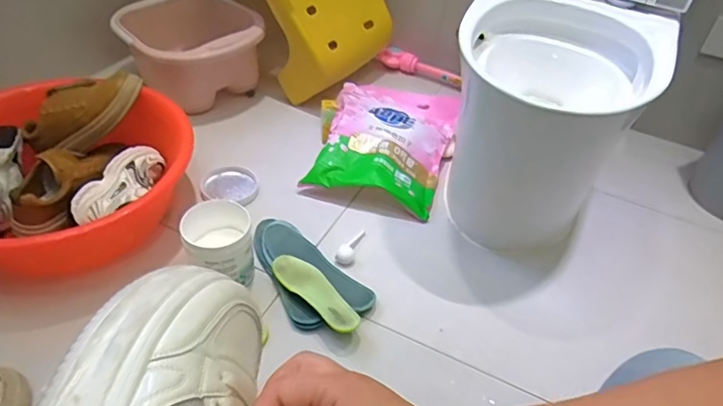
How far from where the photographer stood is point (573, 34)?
3.359ft

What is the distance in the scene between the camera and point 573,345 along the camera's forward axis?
89.1cm

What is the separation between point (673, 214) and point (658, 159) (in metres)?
0.203

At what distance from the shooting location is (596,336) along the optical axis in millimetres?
948

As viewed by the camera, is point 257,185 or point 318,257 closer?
point 318,257

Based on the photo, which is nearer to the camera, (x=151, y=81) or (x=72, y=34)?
(x=151, y=81)

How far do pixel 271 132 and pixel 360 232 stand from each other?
399 millimetres

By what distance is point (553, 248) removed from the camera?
1.087m

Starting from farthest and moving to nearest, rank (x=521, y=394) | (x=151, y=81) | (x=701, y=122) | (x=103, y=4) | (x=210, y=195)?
1. (x=103, y=4)
2. (x=151, y=81)
3. (x=701, y=122)
4. (x=210, y=195)
5. (x=521, y=394)

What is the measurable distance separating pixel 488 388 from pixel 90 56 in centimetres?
163.0

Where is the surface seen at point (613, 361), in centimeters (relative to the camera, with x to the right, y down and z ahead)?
(44.9, 28.2, 89.8)

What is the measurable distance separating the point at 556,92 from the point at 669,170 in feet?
1.494

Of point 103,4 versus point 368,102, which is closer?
point 368,102

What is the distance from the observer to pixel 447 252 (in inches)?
41.18

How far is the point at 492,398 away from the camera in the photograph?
32.51 inches

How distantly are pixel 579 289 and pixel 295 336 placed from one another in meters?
0.573

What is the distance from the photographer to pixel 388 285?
3.139 feet

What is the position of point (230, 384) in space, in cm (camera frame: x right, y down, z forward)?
(-7.1, 9.9, 28.2)

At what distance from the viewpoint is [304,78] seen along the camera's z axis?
4.458ft

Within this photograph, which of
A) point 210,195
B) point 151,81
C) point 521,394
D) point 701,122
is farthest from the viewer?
point 151,81

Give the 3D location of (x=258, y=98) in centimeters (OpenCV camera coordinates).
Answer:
(-28.4, -28.9, 142.1)

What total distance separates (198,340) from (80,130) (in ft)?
3.088

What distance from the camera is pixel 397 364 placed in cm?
86.5
